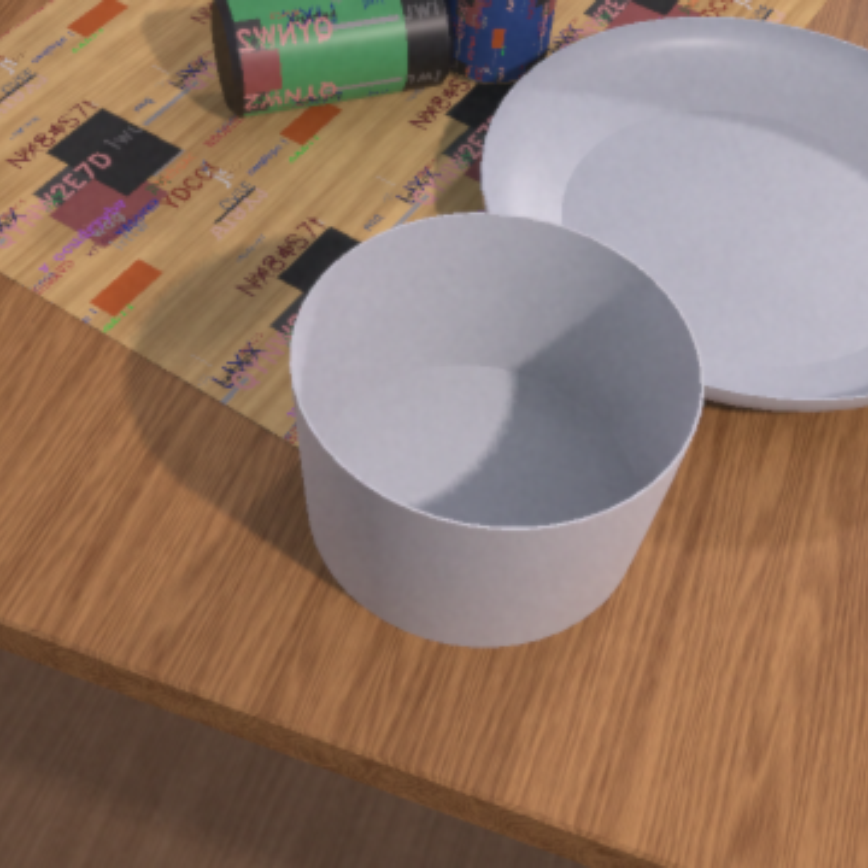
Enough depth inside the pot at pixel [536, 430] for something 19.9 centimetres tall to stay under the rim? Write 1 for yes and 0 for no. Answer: 0
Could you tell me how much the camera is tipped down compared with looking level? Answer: 52 degrees.
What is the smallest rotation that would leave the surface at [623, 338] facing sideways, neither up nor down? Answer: 4 degrees.
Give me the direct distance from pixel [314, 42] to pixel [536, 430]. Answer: 24.6 centimetres.
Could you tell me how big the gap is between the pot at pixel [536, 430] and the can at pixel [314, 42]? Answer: 17.9 centimetres.
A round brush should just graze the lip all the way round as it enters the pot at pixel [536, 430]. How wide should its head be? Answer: 15.9 centimetres.
